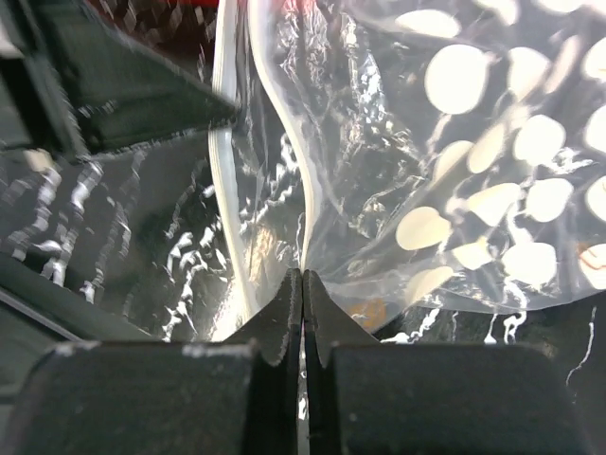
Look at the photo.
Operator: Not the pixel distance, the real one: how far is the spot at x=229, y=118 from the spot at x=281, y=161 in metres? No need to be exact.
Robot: 0.09
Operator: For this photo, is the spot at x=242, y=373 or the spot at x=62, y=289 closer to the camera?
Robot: spot at x=242, y=373
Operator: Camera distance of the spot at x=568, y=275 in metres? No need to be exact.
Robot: 0.23
